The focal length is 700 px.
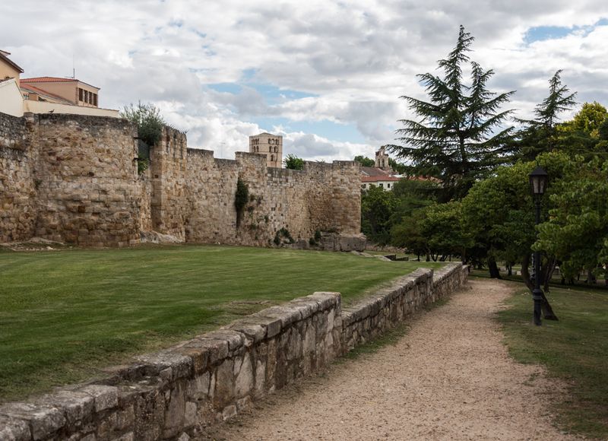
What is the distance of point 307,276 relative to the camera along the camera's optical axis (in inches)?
567

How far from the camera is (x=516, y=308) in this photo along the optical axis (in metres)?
19.3

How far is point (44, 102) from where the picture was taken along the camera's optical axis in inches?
1278

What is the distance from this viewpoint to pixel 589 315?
19.2 meters

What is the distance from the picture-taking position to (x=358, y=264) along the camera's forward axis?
19750 mm

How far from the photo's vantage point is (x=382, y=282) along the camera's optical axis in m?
14.6

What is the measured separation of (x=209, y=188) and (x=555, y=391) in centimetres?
2553

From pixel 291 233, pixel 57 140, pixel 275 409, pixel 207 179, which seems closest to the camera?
pixel 275 409

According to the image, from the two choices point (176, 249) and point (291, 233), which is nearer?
point (176, 249)

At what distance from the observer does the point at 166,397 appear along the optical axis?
5.48 metres

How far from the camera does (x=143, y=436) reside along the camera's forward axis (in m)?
5.13

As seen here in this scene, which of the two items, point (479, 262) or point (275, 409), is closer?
point (275, 409)

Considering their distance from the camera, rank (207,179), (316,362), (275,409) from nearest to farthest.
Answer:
(275,409), (316,362), (207,179)

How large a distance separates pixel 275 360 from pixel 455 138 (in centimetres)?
3217

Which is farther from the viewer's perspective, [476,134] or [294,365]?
[476,134]

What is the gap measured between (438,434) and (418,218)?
99.5 feet

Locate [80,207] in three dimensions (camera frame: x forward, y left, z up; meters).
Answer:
(21.77, 6.94, 0.39)

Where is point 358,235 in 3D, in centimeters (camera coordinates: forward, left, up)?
(4194, -324, -88)

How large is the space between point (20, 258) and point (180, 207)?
13.5m

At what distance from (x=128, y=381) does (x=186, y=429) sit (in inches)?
30.4

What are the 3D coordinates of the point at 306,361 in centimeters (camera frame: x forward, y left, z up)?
(853, -3, -171)

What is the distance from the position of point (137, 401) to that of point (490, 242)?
27450 mm

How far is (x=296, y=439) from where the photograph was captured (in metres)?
6.20
